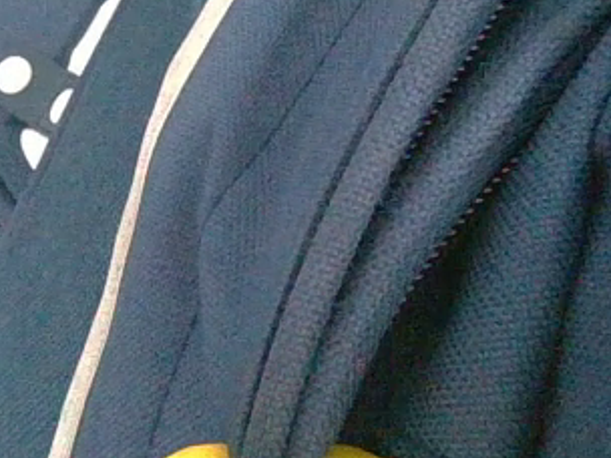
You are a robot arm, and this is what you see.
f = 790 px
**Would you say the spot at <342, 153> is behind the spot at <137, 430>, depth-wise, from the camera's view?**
No

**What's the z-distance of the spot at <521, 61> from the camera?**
8.0cm

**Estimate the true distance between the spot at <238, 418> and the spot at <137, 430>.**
3.4cm

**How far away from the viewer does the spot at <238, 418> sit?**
8.0cm

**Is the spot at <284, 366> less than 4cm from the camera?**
No

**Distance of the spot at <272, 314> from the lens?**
7.8cm

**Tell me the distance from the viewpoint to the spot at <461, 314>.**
8.3cm

